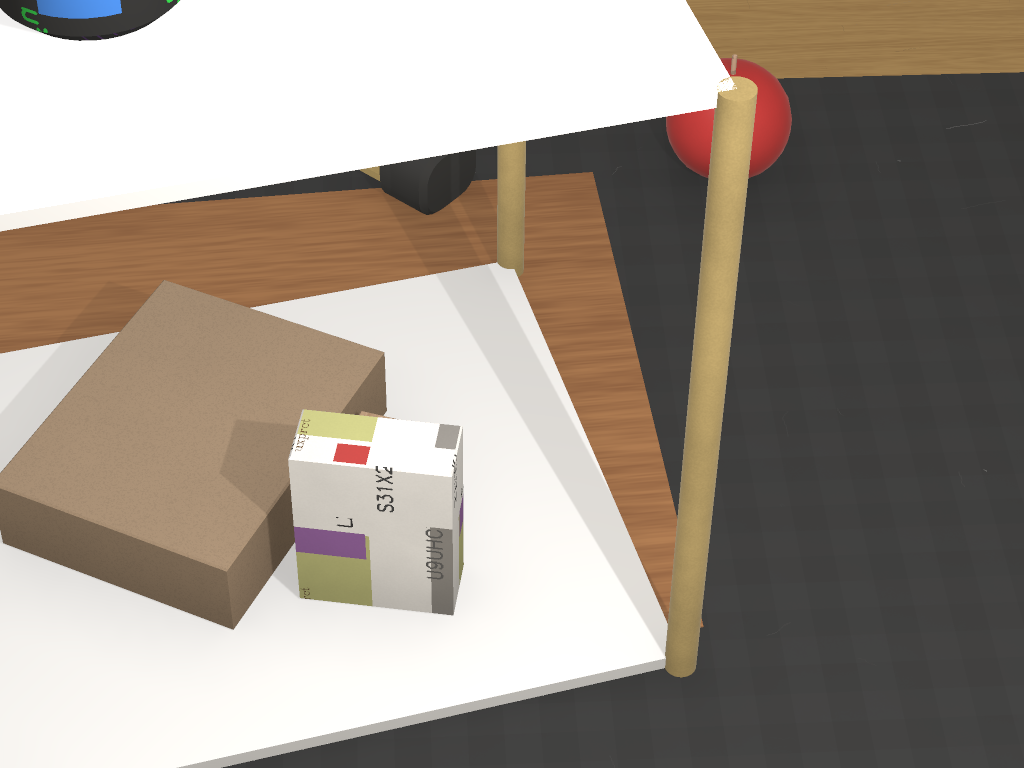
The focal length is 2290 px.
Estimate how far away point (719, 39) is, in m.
2.77
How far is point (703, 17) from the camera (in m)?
2.80
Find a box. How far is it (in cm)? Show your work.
Location: (378, 511)
Opposite edges: (292, 503), (462, 521)
Apparent size = sqrt((462 - 292)^2 + (521 - 503)^2) = 171 px
Physical size ≈ 6.6 cm
Depth = focal length * physical size / apparent size = 2290 * 6.6 / 171 = 88.4 cm
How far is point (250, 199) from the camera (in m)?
1.11
